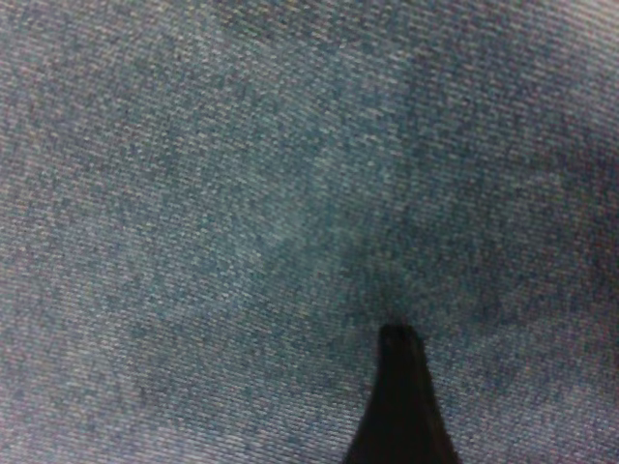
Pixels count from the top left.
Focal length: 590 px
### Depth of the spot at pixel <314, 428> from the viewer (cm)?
13.2

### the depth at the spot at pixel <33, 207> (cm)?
11.6

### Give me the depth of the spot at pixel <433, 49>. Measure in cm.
10.7

